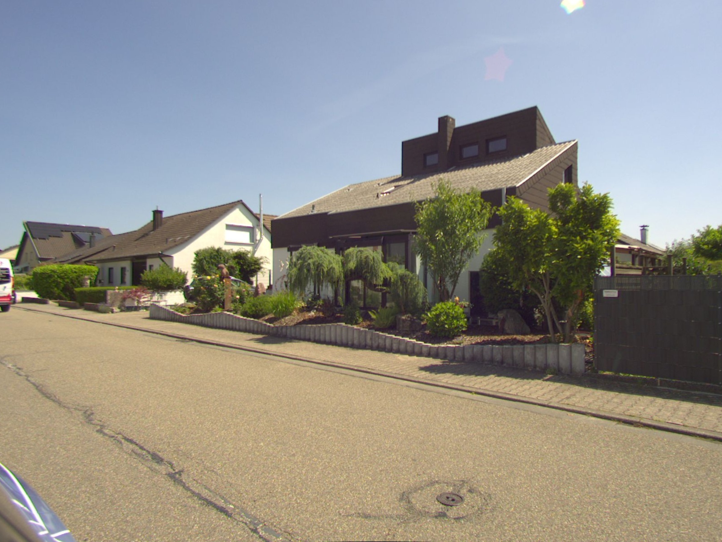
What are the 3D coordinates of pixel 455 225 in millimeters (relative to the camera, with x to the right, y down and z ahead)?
(2222, -1034, 10521)

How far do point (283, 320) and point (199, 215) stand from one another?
24610 millimetres

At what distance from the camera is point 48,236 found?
2546 inches

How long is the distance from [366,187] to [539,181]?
10613 mm

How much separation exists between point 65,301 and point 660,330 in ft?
112

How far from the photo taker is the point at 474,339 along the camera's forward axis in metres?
9.38

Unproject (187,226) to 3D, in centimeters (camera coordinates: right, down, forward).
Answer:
(-1247, -309, 3299)

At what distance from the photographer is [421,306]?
1131cm

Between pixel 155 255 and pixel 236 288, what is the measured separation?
1406 centimetres

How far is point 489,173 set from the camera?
1582 cm

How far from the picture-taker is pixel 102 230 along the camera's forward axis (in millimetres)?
72422

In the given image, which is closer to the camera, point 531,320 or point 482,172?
point 531,320

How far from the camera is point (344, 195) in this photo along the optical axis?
896 inches

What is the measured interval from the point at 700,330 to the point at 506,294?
413cm

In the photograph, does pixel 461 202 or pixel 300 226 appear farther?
pixel 300 226

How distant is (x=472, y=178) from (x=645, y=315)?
1063 centimetres

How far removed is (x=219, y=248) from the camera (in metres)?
30.7

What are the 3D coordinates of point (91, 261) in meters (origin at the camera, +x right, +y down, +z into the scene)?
(-21.24, -0.72, 36.64)

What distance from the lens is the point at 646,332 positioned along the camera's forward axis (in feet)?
20.5

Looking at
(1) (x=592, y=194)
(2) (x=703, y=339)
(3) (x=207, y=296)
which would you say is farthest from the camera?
(3) (x=207, y=296)

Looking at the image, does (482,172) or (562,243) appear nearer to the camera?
(562,243)

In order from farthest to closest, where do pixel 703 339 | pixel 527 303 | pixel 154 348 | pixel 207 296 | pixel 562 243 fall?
pixel 207 296
pixel 154 348
pixel 527 303
pixel 562 243
pixel 703 339

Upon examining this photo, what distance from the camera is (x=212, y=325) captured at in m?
14.9
